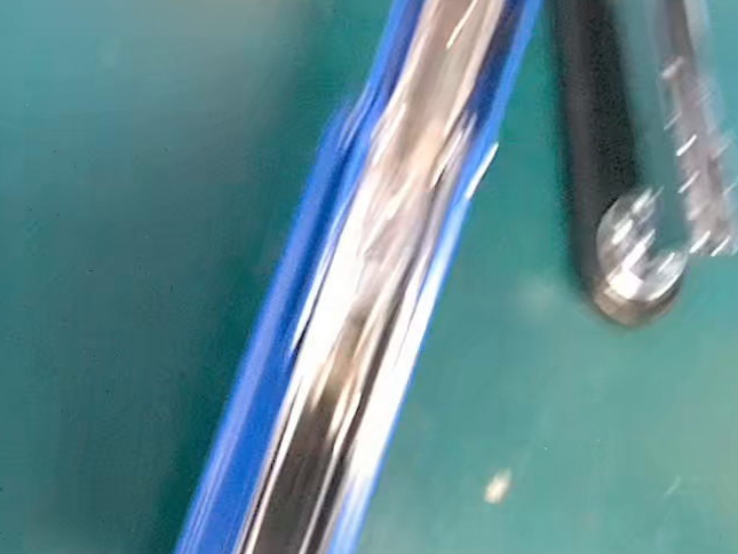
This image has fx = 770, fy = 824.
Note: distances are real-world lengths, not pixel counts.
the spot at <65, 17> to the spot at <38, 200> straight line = 0.046 m.
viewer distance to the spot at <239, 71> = 0.206 m.
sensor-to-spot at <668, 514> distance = 0.236 m.
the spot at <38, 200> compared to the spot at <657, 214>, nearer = The spot at <38, 200>.
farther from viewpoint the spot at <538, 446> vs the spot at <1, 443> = The spot at <538, 446>.
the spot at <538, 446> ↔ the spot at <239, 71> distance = 0.128 m.
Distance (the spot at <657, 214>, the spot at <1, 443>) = 0.188 m.
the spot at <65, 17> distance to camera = 0.190 m.
